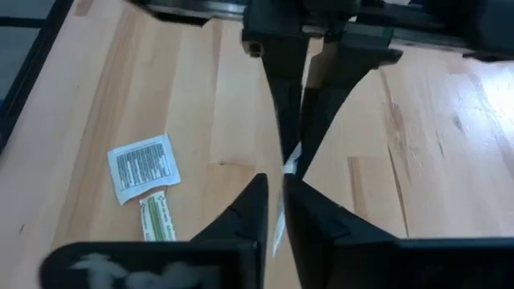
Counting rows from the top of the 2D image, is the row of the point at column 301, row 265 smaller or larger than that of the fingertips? The row number is larger for the point at column 301, row 265.
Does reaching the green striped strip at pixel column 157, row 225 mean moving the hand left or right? It's left for the green striped strip at pixel column 157, row 225.
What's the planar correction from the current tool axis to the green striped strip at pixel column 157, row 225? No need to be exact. To center the green striped strip at pixel column 157, row 225 on the tool axis, the gripper moves 9 cm left and 8 cm down.
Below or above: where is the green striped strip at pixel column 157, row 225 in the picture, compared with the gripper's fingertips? In the picture, the green striped strip at pixel column 157, row 225 is below the gripper's fingertips.
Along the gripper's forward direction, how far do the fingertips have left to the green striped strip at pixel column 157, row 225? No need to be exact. 8 cm or so.
